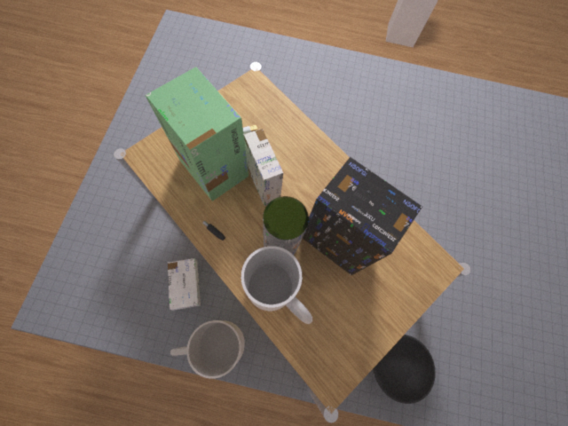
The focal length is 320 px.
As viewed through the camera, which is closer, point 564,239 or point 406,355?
point 406,355

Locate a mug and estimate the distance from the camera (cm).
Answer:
(274, 280), 46.5 cm

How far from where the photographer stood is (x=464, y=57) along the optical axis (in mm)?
2094

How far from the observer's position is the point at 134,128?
0.755 metres

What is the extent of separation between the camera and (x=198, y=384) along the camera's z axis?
4.555 feet

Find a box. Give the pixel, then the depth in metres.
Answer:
(263, 166), 0.421 metres

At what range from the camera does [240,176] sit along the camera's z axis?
0.500m

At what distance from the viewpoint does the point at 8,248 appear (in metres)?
1.534

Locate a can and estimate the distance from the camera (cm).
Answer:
(285,223), 35.9 cm

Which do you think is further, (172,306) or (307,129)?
(172,306)

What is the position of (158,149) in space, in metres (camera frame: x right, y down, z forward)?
(-0.210, -0.106, 0.529)

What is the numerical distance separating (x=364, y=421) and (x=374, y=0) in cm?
255.7

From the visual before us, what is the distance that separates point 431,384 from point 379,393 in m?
0.096

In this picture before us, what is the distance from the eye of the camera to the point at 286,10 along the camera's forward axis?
2144 millimetres

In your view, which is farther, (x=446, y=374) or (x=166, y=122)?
(x=446, y=374)

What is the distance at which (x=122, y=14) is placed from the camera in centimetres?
205.4

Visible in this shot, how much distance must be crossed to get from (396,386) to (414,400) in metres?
0.038

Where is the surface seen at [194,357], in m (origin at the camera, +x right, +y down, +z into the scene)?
(-0.154, 0.250, 0.547)

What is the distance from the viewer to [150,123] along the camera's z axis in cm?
76.1

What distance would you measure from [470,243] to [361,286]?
382mm
